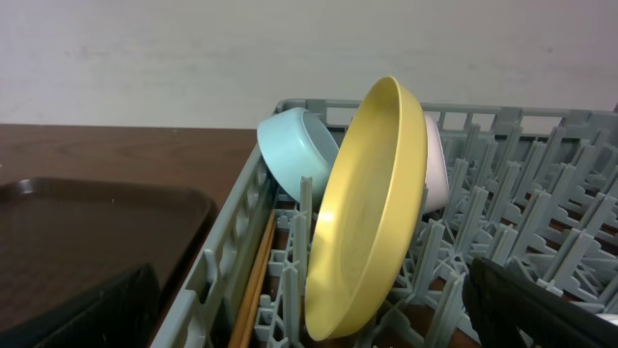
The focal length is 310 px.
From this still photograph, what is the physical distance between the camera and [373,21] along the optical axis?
1.696 ft

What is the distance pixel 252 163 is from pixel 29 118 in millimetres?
598

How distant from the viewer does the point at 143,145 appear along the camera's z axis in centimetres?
54.9

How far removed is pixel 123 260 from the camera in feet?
1.050

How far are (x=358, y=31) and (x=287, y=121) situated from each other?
0.927 feet

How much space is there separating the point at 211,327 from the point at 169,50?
1.626 feet

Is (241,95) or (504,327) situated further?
(241,95)

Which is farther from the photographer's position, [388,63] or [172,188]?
[388,63]

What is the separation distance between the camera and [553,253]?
315mm

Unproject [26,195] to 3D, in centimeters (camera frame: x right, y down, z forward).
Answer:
(-37.2, 3.1, 41.3)

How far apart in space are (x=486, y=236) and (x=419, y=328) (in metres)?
0.133

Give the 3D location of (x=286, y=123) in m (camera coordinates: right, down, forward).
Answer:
(-0.021, -0.053, 0.335)

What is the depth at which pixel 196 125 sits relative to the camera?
2.005ft

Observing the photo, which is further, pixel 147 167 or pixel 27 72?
pixel 27 72

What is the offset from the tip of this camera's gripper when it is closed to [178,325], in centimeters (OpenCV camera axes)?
(-6.4, 4.2, 6.2)

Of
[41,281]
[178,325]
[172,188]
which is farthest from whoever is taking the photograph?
[172,188]

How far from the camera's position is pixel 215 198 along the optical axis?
416mm

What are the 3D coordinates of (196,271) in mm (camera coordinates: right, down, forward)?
(-67, 60, 191)

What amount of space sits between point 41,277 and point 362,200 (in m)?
0.315

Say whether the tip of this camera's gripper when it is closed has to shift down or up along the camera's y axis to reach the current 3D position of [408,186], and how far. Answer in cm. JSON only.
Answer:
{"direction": "up", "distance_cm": 2.9}

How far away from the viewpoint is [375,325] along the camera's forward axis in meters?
0.246

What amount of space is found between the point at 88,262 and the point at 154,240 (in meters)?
0.063

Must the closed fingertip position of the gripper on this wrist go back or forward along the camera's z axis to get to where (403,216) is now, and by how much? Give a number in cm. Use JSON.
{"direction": "forward", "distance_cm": 5.0}

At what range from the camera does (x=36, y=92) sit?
0.590 metres

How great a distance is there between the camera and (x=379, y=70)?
21.82 inches

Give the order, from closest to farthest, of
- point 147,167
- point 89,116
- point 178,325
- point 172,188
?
point 178,325
point 172,188
point 147,167
point 89,116

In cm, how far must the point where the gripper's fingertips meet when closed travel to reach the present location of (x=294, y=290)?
12.0
